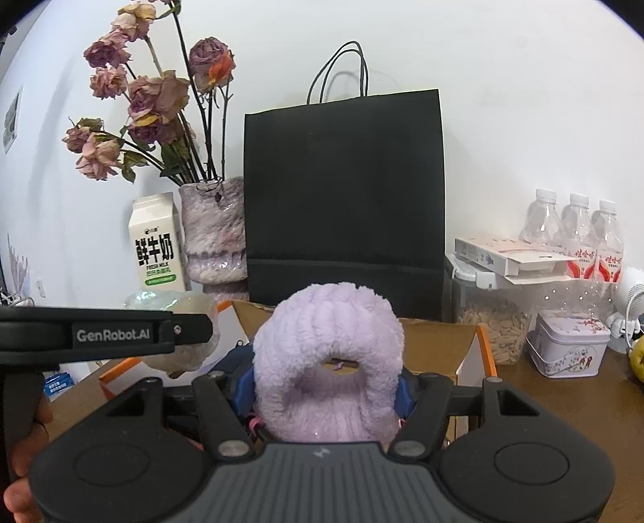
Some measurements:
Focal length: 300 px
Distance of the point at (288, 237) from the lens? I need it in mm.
368 mm.
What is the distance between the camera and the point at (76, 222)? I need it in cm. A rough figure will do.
68 cm.
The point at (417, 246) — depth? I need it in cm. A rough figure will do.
31 cm.
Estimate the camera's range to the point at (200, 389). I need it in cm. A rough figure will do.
8 cm.
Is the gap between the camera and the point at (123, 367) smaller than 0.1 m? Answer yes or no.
No.
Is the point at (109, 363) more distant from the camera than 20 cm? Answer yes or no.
Yes.
